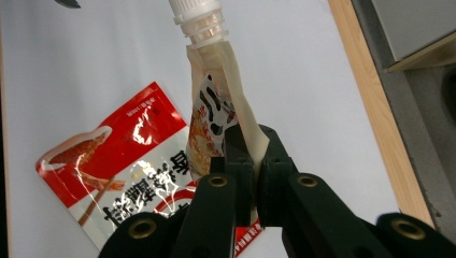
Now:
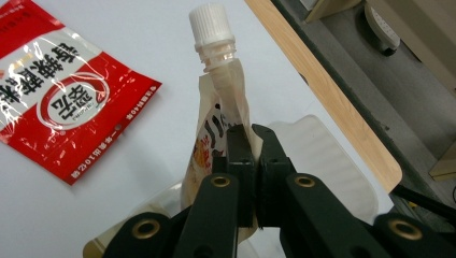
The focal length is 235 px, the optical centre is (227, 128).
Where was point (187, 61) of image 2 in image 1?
hidden
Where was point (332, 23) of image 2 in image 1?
[416, 78]
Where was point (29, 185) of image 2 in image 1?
out of view
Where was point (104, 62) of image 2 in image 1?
hidden
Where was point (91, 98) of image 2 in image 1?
hidden
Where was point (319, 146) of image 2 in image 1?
out of view
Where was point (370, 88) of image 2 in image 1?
[434, 164]
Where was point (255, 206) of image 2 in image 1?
on the gripper
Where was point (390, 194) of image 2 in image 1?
out of view
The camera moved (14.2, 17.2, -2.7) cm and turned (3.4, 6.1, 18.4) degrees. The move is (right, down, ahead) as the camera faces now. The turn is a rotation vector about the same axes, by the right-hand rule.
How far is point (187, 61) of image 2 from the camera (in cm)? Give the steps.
Same point in image 1: hidden, so can't triangulate
Depth ~ 35.6 cm
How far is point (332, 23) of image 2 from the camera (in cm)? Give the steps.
Same point in image 1: (416, 78)
Lens distortion: small
With the camera's turn undone = (416, 78) rotated by (-3.4, -6.1, -18.4) degrees = (355, 47)
Disparity in y = 47 - 23 = 24 px
Pixels from centre = 47 - 128 = -81 px
Depth = (focal length * move down - pixels from centre * move ahead) / disparity = (235 * 17.2 - (-81) * (-2.7)) / 24 = (4042 - 218.7) / 24 = 3823.3 / 24 = 159.3 cm
